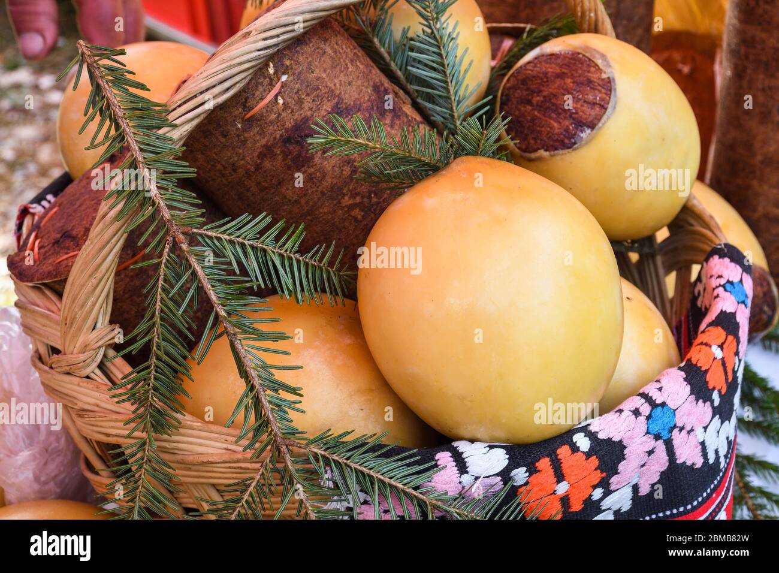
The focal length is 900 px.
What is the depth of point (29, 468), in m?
0.510
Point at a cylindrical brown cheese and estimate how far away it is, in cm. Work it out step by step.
Pixel: (282, 145)
Edge pixels: (254, 214), (357, 47)
Size in the image = sqrt((357 - 254)**2 + (214 - 47)**2) = 196 px
True size ~ 10.0 cm
Distance from the camera = focal length * true size / size in the image = 900 * 10.0 / 196 = 45.9 cm
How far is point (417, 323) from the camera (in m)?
0.388
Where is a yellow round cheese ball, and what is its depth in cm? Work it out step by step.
Pixel: (491, 302)
Edge pixels: (435, 175), (549, 435)
Size in the image = sqrt((549 - 435)**2 + (435 - 175)**2) = 284 px
True size ~ 12.4 cm
Distance from the camera = focal length * true size / size in the image = 900 * 12.4 / 284 = 39.3 cm
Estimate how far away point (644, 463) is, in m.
0.407
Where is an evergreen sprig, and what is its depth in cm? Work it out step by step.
Pixel: (245, 334)
Edge pixels: (78, 45), (335, 513)
Size in the image = sqrt((335 - 78)**2 + (513 - 45)**2) = 534 px
True size ~ 23.1 cm
Distance from the camera = focal length * true size / size in the image = 900 * 23.1 / 534 = 38.9 cm
